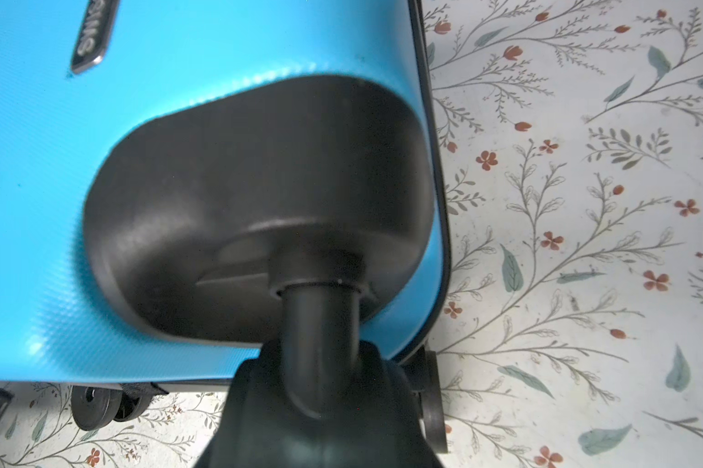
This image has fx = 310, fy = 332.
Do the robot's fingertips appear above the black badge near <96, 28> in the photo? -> No.
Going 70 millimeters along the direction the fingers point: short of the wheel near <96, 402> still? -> Yes.
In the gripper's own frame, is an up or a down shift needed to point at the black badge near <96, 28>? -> Go up.
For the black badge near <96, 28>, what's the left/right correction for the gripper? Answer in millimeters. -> 66 millimeters to the left.
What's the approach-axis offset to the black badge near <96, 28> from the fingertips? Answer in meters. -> Around 0.050 meters forward.
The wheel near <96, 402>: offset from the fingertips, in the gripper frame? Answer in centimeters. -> You'd move 19.5 centimeters to the left, 14.9 centimeters down and 12.6 centimeters forward.
